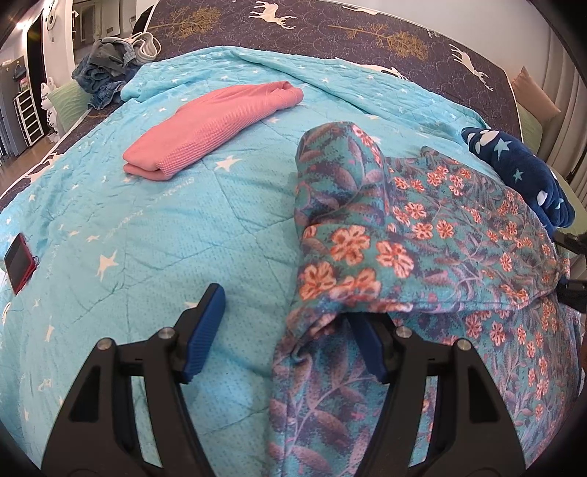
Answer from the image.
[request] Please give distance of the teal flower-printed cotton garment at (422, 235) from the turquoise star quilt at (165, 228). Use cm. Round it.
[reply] 19 cm
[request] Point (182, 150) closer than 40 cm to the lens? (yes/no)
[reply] yes
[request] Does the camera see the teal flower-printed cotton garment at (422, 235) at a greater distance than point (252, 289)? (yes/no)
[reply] yes
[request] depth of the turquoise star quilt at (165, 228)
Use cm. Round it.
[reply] 15 cm
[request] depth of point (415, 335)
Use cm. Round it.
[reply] 7 cm
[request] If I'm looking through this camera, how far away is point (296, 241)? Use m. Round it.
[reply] 0.14 m
